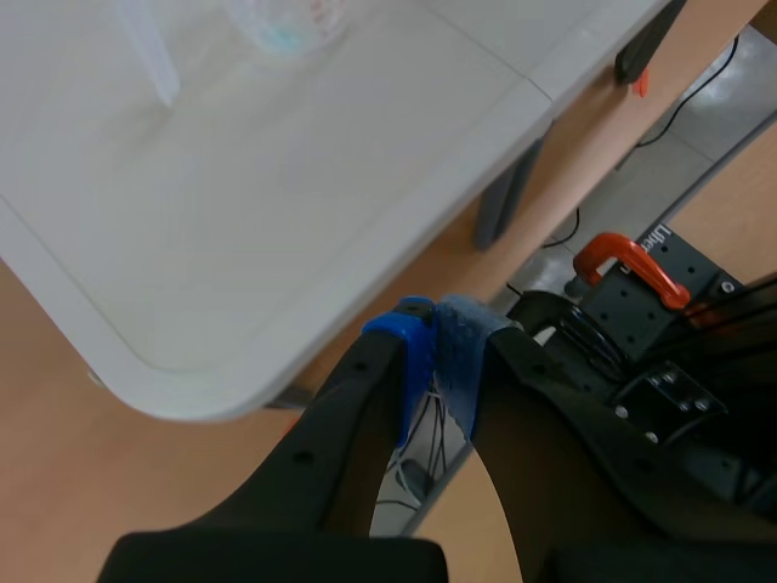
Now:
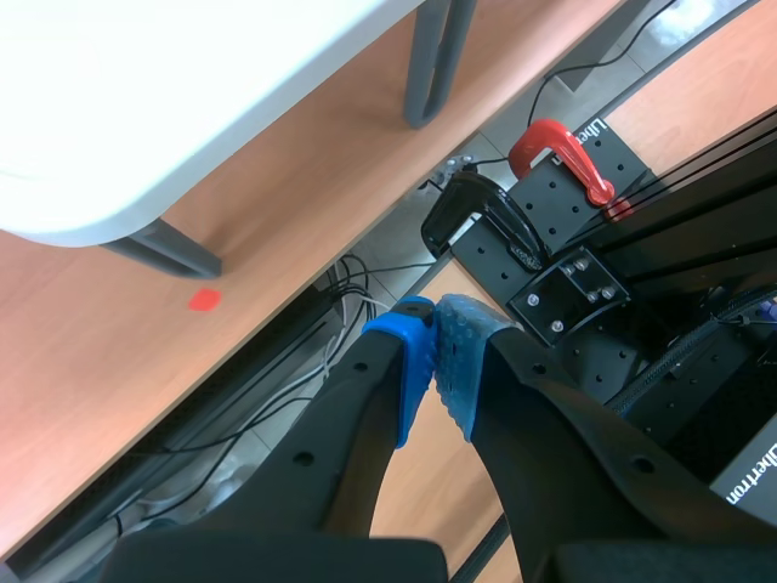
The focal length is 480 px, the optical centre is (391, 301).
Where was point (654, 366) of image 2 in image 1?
[769, 480]
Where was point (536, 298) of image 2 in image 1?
[624, 410]
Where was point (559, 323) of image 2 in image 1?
[652, 435]
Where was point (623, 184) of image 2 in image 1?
[697, 286]
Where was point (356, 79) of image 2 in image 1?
hidden
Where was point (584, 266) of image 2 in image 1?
[672, 379]
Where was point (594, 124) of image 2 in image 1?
[657, 230]
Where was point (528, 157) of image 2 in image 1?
[595, 268]
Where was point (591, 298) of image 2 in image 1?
[683, 407]
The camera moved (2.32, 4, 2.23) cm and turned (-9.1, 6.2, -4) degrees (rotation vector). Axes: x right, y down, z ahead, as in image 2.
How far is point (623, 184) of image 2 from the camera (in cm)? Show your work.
Same point in image 1: (697, 286)
Lens distortion: small
With the camera's turn undone = (697, 286) rotated by (9.1, -6.2, 4) degrees = (635, 231)
Disparity in y = 231 - 184 = 47 px
Pixels from centre = 231 - 301 = -70 px
Depth = (focal length * move down - pixels from centre * move ahead) / disparity = (480 * 4 - (-70) * 2.23) / 47 = (1920 - (-156.1)) / 47 = 2076.1 / 47 = 44.2 cm
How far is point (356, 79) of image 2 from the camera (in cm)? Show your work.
Same point in image 1: hidden, so can't triangulate
Estimated depth ~ 44.8 cm
